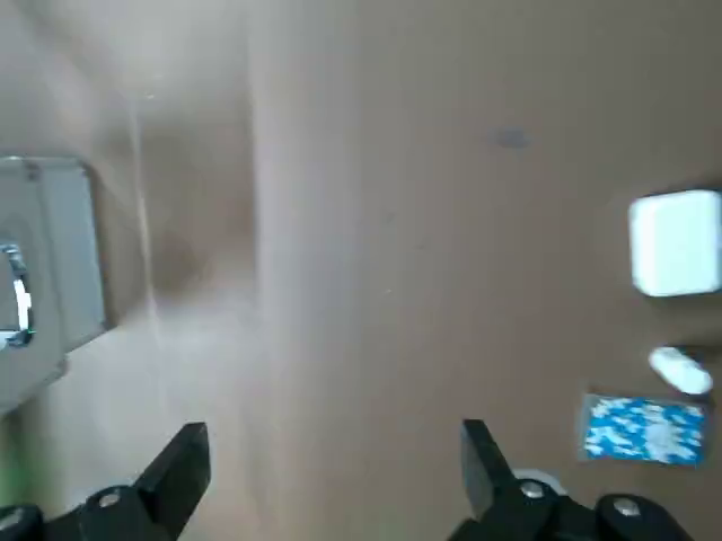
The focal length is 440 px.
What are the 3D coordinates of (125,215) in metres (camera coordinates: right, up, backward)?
(-0.320, 0.077, -0.588)

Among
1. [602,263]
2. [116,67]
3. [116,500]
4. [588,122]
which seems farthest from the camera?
[116,67]

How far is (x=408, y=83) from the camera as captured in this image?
0.492 m

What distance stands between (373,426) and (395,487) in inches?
3.92

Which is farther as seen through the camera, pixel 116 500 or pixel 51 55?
pixel 51 55

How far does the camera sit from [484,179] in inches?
19.77

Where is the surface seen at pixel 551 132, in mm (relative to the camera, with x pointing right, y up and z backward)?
(208, 155, -479)

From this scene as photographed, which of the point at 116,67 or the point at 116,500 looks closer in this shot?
the point at 116,500

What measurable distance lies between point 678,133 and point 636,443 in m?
0.365

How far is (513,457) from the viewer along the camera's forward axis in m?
0.576

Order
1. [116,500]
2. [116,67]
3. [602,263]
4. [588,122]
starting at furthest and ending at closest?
[116,67] > [602,263] > [588,122] > [116,500]

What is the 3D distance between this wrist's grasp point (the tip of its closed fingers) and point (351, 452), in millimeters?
501

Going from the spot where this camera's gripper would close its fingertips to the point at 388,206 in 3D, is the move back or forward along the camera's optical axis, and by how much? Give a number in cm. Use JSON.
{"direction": "forward", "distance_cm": 37.2}

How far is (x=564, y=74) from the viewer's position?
0.464 metres

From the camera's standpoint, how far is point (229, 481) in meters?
0.663

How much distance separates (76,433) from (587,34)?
890mm

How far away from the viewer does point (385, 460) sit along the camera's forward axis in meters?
0.609

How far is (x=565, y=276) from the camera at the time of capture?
51.3 centimetres

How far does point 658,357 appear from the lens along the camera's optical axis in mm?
508

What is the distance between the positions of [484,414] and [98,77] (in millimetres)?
657

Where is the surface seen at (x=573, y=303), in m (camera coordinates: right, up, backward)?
(0.252, -0.037, -0.518)

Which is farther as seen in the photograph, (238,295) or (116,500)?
(238,295)

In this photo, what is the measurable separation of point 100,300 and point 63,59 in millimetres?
318

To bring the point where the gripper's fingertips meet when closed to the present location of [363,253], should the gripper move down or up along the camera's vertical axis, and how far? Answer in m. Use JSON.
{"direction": "up", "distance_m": 0.079}

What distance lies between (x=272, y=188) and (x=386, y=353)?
256 millimetres

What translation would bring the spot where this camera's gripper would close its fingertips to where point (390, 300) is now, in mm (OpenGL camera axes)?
(44, 19, -399)

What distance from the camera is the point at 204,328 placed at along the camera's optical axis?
608 millimetres
